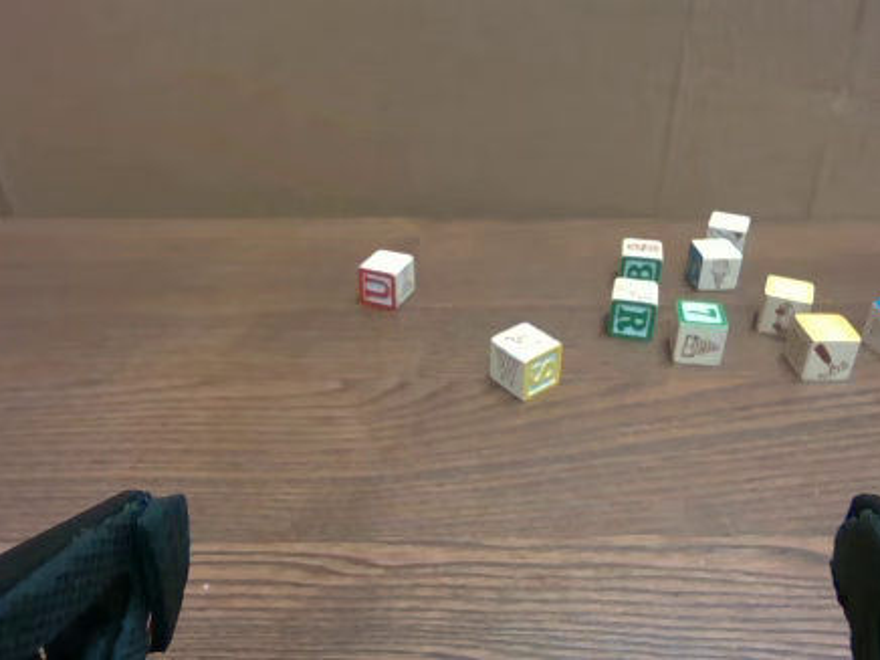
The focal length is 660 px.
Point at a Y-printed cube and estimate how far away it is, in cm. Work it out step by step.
Position in the image: (527, 354)
Endpoints: (526, 323), (526, 400)
Size in the image = 400 - 323 = 77 px
Actual size ≈ 4.6 cm
Depth = focal length · actual size / size in the image = 660 · 4.6 / 77 = 39.4 cm
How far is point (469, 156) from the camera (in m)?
0.615
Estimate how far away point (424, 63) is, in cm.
57.4
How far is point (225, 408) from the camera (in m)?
0.378
